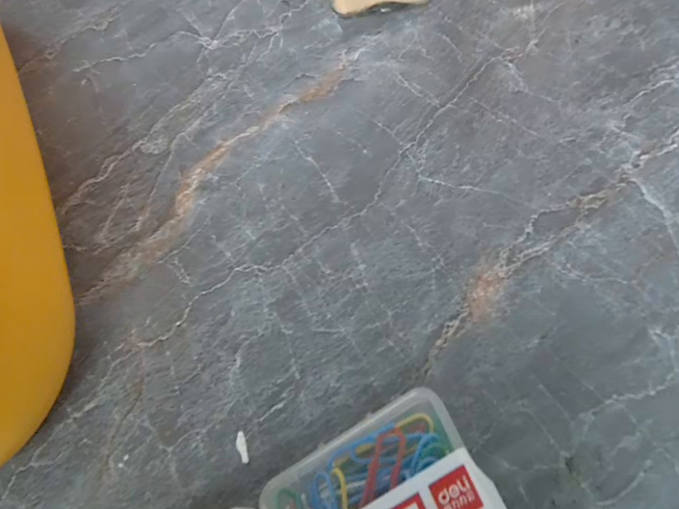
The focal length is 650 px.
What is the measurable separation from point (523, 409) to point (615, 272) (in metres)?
0.05

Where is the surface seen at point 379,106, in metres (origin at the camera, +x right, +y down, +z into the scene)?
(0.016, -0.052, 0.238)

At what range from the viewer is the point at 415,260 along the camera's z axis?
21.2cm

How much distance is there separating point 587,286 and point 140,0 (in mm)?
220

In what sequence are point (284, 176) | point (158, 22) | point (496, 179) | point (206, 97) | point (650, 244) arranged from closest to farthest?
1. point (650, 244)
2. point (496, 179)
3. point (284, 176)
4. point (206, 97)
5. point (158, 22)

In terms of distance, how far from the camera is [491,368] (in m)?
0.19

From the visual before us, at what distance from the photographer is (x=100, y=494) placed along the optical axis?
0.21 metres

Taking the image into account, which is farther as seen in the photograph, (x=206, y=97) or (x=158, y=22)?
(x=158, y=22)

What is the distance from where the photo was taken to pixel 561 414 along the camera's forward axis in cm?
18.4

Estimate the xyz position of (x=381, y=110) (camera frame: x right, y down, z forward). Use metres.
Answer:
(0.017, -0.051, 0.237)

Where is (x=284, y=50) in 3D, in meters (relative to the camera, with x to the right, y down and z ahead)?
(-0.021, -0.077, 0.259)

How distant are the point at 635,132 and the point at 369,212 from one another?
9.5 cm

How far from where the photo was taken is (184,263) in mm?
232

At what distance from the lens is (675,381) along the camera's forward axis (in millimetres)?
178

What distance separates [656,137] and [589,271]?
0.05m

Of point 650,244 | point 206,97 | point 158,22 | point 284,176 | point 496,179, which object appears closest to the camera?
point 650,244

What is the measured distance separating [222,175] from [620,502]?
0.536 ft

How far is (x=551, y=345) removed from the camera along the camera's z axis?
0.627 ft

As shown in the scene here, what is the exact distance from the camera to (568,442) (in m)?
0.18

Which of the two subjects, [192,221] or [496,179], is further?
[192,221]

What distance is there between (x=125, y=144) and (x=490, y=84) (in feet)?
0.46

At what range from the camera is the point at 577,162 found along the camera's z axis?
8.28 inches
